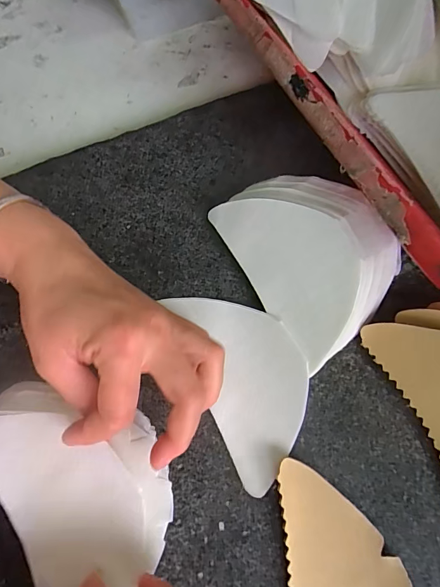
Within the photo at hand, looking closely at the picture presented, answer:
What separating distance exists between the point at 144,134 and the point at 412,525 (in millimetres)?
372

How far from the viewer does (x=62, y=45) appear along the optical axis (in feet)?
1.346

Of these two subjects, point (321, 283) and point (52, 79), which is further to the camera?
point (52, 79)

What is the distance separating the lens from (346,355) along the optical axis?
269mm

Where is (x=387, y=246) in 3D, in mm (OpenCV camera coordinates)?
(129, -36, 281)

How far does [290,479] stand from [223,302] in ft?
0.420

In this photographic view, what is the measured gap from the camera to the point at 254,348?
0.863 feet

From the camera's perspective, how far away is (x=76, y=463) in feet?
0.724

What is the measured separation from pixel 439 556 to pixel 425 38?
0.385m

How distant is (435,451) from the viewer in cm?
24.6

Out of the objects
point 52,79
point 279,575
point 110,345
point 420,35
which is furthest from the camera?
point 52,79

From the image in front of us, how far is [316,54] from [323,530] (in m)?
0.371

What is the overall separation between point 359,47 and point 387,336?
0.242m

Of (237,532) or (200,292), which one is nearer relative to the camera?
(237,532)

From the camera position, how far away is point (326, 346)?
0.250 m

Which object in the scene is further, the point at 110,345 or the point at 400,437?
the point at 400,437

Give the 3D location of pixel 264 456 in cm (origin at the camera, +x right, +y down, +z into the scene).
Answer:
(3.0, 10.9, 24.4)

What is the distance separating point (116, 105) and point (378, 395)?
37.0cm

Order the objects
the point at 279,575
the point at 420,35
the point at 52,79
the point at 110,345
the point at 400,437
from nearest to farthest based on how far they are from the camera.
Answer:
the point at 110,345
the point at 279,575
the point at 400,437
the point at 420,35
the point at 52,79

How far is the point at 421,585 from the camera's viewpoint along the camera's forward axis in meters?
0.222

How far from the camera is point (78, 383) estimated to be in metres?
0.213

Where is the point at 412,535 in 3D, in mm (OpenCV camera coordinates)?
(122, 153, 231)

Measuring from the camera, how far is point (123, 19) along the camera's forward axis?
41.9 centimetres
